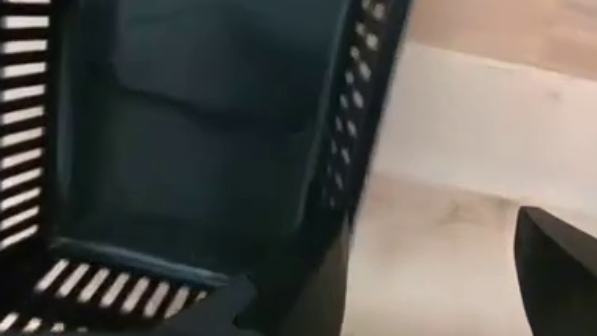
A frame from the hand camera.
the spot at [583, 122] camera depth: 157 mm.
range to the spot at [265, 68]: 168 mm.
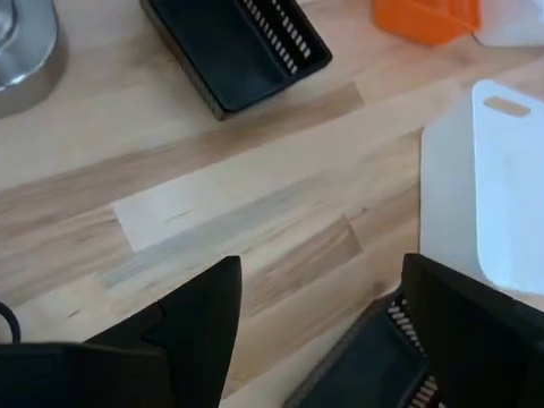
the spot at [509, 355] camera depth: 59 mm.
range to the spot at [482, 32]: 471 mm.
